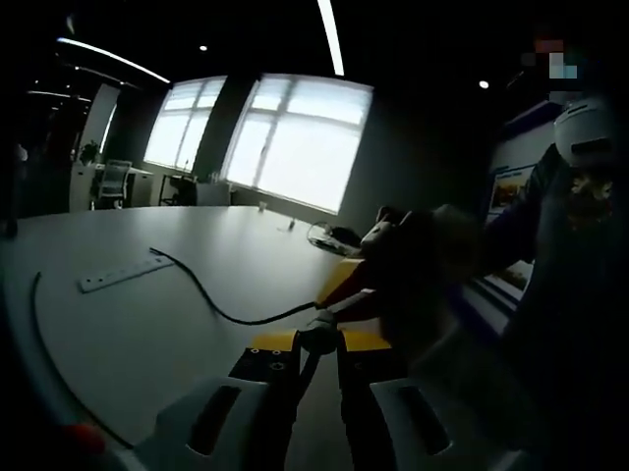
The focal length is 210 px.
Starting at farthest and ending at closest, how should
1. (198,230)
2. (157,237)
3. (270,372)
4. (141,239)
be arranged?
(198,230)
(157,237)
(141,239)
(270,372)

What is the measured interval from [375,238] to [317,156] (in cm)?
253.1

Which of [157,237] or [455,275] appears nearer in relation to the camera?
[455,275]

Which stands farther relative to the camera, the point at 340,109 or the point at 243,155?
the point at 243,155

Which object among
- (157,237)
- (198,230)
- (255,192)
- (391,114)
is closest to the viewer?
(157,237)

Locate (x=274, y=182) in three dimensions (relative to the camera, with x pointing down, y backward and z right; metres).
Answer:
(-0.762, -2.673, -0.574)

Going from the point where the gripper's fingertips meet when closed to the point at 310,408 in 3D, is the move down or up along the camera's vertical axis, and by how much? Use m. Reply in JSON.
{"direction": "down", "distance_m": 0.178}

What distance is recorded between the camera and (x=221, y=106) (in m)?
2.770

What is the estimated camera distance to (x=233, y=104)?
271.1cm

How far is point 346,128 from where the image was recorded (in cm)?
235.2

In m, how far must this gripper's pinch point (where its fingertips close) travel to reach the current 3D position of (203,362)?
0.245

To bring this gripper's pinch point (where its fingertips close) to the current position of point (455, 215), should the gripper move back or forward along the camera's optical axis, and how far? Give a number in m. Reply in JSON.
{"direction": "forward", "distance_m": 0.050}

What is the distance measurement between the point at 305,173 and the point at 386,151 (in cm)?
104.4

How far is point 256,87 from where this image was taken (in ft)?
8.528

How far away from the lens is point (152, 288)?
33.4 cm

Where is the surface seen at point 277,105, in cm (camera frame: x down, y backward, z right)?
(-194.1, -254.5, -58.2)

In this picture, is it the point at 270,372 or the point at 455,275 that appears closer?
the point at 270,372

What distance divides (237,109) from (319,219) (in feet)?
7.467

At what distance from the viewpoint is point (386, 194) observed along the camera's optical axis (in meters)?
2.249

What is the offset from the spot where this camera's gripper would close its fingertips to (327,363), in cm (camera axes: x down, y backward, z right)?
(16.5, -21.1, 1.4)

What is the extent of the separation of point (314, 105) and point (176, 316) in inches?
113.56

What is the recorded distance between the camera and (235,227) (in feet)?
3.507

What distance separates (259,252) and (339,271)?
689 millimetres

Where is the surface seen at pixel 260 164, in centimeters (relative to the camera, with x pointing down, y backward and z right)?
(-103.6, -268.9, -78.7)

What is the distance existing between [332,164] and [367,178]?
0.469 m

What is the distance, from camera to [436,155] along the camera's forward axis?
2030mm

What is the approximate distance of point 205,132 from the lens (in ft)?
9.480
